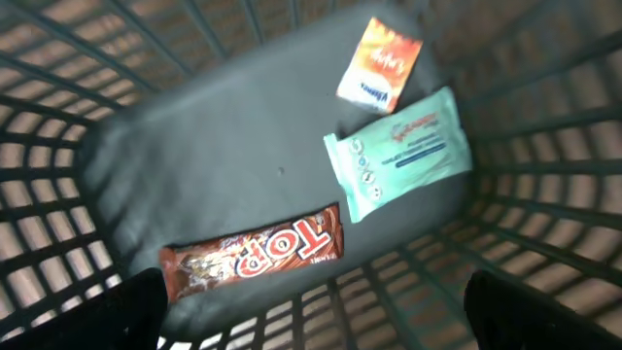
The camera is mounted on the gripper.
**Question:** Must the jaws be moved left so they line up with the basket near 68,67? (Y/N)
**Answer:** Y

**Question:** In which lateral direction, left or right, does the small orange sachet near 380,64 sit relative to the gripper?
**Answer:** right

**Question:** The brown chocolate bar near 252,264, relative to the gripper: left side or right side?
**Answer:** left

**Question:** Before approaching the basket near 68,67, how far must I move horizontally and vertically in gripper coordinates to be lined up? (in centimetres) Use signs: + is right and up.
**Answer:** -16.5, 4.5

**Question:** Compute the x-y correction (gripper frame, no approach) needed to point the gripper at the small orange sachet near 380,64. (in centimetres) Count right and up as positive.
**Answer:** 6.0, 3.7

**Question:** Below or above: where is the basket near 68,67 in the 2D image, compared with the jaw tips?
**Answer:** above

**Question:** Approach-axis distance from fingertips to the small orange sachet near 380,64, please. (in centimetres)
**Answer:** 22.5

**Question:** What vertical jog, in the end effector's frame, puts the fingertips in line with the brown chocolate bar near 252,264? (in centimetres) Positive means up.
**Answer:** -12.8

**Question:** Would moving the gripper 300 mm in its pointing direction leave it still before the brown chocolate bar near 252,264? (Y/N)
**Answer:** N

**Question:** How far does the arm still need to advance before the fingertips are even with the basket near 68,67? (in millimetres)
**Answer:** 150

